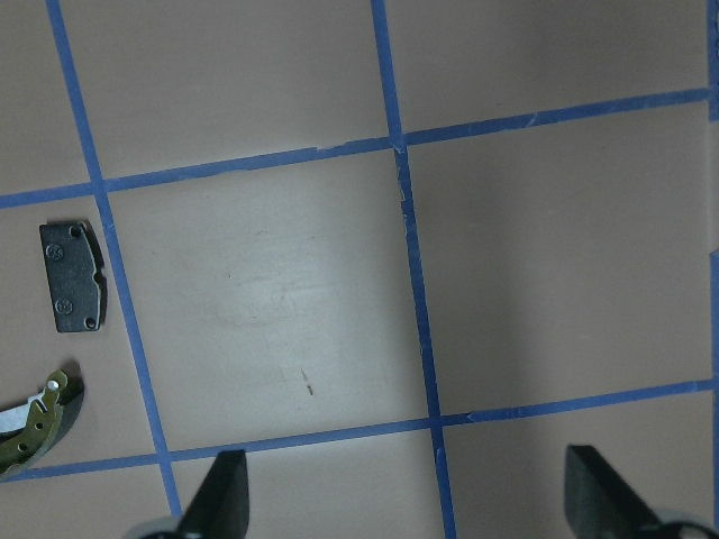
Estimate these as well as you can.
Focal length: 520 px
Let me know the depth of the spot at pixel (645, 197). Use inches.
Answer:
16.1 in
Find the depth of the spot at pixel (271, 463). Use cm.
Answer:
45.7 cm
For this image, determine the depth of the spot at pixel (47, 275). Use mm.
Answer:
417 mm
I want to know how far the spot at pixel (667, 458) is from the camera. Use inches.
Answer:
17.8 in
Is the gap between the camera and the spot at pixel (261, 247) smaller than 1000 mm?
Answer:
Yes
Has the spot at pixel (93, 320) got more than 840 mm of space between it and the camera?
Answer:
No
